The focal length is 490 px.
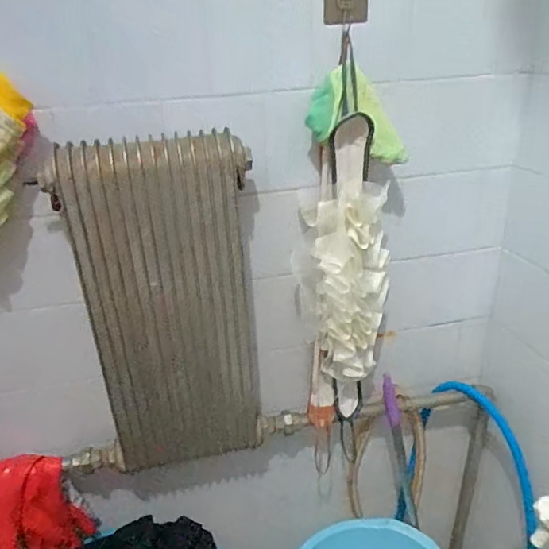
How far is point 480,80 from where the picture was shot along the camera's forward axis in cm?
79.9

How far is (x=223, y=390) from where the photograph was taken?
82.1 centimetres

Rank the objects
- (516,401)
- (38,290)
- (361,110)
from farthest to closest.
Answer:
(516,401) → (38,290) → (361,110)

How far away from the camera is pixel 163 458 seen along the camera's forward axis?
0.849 meters

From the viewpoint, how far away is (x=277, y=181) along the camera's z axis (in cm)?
80.8

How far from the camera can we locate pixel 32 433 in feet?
3.184

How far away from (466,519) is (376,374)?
0.464 m

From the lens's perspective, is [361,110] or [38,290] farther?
[38,290]

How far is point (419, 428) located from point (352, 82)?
71.6cm

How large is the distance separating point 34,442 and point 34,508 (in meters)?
0.177

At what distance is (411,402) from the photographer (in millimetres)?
995

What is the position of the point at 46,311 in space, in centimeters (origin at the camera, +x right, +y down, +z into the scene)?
(-40.5, 6.6, 85.4)

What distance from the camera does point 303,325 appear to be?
3.155 ft

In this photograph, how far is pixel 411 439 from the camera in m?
1.077

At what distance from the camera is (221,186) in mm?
681

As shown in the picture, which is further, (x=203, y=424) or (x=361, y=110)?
(x=203, y=424)

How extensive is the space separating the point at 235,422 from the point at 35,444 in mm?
451

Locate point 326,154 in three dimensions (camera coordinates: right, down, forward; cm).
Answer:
(7.9, -18.1, 75.4)

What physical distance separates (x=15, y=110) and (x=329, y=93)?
42.4 cm

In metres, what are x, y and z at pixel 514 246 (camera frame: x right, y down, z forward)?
(0.427, -0.049, 0.891)

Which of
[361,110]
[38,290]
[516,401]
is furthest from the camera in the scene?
[516,401]

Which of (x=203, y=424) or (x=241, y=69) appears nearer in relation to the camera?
(x=241, y=69)

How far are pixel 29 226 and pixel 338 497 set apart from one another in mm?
866
